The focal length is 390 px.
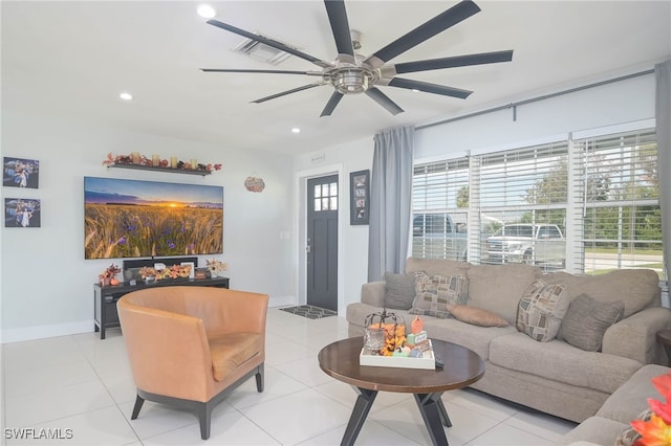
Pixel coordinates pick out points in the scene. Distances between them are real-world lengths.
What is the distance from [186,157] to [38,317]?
103 inches

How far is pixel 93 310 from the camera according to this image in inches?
187

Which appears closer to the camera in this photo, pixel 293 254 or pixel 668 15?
pixel 668 15

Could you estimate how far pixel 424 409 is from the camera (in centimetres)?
208

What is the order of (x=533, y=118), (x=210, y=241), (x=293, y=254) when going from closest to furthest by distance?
(x=533, y=118)
(x=210, y=241)
(x=293, y=254)

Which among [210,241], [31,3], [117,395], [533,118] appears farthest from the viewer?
[210,241]

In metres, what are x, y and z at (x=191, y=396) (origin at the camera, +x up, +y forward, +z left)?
(-1.05, 2.35, 0.87)

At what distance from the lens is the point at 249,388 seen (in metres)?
3.06

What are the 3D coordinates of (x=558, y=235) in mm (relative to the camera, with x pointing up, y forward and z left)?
(-108, 3477, -1998)

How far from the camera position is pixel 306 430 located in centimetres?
242

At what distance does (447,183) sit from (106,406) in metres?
3.73

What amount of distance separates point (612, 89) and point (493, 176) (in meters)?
1.20

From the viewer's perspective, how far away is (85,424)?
2482 mm

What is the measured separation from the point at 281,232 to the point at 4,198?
3536mm

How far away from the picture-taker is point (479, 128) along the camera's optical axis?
4.03m

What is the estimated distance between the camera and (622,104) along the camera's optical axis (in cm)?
309

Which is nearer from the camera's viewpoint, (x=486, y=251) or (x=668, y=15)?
(x=668, y=15)

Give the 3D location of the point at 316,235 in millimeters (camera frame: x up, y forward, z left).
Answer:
(-197, 6336, 317)

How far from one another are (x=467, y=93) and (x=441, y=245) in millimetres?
2126

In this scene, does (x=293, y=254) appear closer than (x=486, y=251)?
No

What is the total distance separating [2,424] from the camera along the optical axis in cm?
247

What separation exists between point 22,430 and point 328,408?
192 centimetres

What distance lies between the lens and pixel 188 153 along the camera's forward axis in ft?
18.0
